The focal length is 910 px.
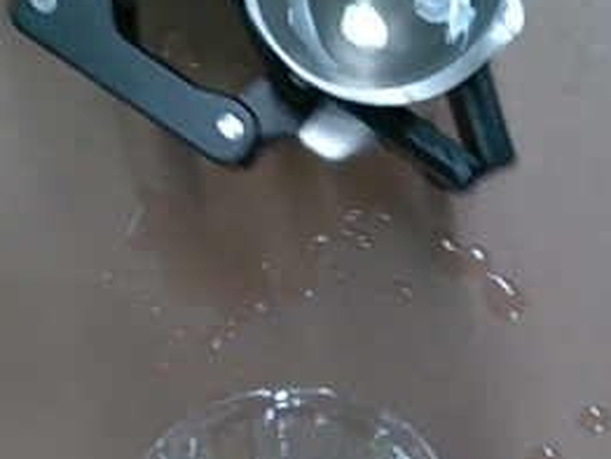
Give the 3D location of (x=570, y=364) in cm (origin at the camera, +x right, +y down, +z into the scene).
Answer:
(8.8, 4.5, 29.4)

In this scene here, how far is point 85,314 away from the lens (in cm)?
32.8

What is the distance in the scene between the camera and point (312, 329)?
312 millimetres

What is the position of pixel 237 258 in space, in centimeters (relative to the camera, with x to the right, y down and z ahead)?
(-2.3, 1.1, 31.6)

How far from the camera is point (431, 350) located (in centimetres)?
30.3

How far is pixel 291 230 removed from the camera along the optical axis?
31.2cm

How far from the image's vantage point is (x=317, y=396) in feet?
0.962

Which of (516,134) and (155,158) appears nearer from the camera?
(516,134)

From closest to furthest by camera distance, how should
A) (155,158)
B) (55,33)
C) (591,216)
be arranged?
1. (55,33)
2. (591,216)
3. (155,158)

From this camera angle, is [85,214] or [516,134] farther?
[85,214]

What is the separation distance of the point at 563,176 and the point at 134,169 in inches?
5.75

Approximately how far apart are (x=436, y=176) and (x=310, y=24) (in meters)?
0.043

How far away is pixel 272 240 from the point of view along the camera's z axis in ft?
1.027

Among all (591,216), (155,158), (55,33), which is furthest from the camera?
(155,158)

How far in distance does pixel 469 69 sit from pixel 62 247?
20.7 centimetres

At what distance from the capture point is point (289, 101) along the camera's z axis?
0.183 m

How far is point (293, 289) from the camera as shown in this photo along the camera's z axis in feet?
1.024

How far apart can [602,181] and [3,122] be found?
0.684 ft

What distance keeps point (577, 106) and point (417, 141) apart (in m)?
0.127

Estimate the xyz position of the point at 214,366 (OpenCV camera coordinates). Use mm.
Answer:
(-32, 48, 319)

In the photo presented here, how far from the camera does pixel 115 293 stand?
32.5 centimetres

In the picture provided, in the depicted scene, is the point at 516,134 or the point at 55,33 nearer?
the point at 55,33

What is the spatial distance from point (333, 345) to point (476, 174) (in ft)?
0.435
